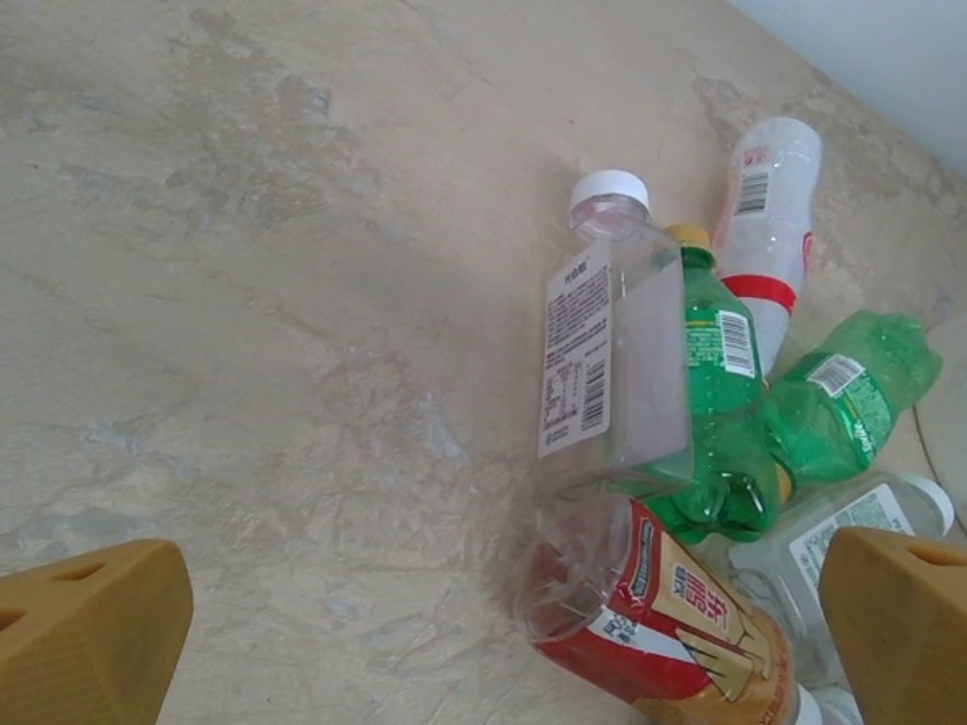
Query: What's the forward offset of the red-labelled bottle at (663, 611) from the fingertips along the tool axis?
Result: The red-labelled bottle at (663, 611): 8.3 centimetres.
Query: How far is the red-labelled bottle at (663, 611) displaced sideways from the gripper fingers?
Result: My estimate is 5.7 centimetres to the right.
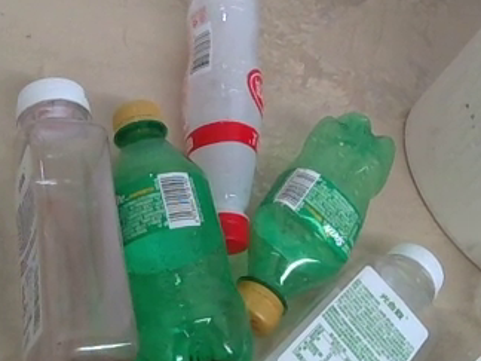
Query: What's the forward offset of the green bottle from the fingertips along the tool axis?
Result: The green bottle: 15.2 centimetres.
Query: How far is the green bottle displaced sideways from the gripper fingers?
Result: My estimate is 3.6 centimetres to the left.
